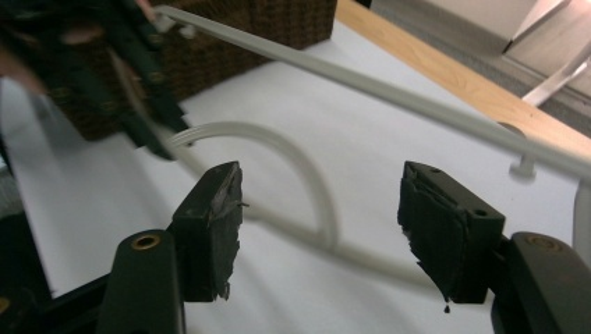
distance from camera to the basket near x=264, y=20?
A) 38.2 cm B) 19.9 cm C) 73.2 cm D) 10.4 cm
A

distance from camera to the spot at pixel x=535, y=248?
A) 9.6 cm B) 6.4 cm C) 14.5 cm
B

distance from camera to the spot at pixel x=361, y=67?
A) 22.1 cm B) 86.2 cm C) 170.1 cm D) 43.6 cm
D

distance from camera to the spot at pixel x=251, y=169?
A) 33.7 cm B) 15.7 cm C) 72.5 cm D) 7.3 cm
A

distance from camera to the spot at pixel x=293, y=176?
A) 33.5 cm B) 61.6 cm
A

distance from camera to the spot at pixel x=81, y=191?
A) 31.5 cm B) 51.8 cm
A

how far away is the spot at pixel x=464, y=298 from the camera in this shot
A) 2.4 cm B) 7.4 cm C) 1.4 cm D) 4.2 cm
B

